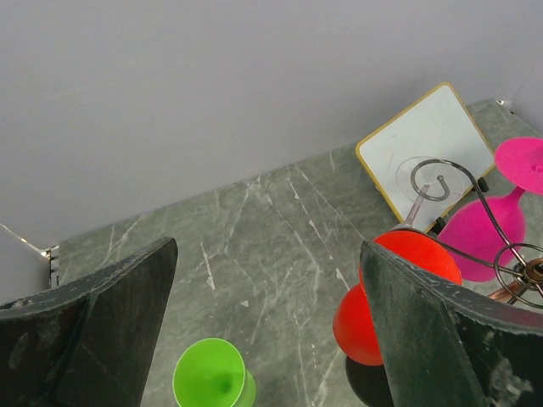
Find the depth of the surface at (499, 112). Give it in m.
0.832m, roughly.

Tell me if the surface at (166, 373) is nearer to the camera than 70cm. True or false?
True.

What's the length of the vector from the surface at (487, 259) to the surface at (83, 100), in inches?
About 22.7in.

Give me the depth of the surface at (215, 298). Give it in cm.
I'd estimate 59.7cm.

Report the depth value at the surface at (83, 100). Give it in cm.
About 48.4cm.

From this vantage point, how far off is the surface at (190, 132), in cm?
60.0cm, roughly.

